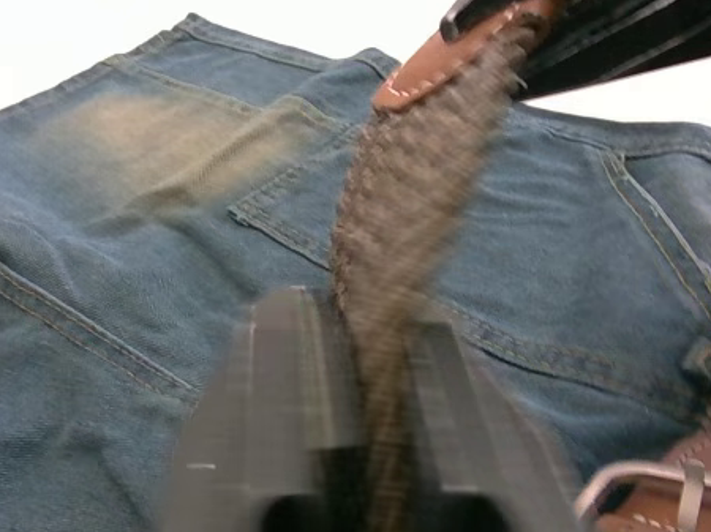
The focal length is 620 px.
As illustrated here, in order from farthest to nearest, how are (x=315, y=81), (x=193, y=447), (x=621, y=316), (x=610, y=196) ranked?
(x=315, y=81)
(x=610, y=196)
(x=621, y=316)
(x=193, y=447)

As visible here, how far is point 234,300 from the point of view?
0.812ft

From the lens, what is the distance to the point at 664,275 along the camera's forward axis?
0.805 feet

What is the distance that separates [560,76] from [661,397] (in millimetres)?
132

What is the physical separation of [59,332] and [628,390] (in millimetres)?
207

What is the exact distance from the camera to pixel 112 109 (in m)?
0.383

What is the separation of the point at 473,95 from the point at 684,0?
5.8 cm

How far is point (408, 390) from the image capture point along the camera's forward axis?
0.213 feet

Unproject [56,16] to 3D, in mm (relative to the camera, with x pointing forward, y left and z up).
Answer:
(531, 266, 222)

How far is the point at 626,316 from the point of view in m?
0.234

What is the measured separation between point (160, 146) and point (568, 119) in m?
0.224

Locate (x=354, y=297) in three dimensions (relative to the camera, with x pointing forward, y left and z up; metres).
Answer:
(0.074, 0.000, -0.004)

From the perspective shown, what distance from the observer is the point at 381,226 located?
7.6 centimetres

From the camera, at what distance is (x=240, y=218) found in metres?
0.289

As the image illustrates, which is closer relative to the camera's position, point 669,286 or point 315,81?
point 669,286

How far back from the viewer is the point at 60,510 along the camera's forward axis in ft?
0.596

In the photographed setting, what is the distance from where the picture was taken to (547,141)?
33.0cm

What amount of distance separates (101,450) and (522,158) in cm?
23.8

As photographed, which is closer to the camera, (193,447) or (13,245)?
(193,447)

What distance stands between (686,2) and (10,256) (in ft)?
0.828

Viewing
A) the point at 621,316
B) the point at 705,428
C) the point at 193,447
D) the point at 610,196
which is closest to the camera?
the point at 193,447

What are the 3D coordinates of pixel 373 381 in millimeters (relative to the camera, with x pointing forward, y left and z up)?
(67, -2, -13)

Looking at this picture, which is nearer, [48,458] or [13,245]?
[48,458]
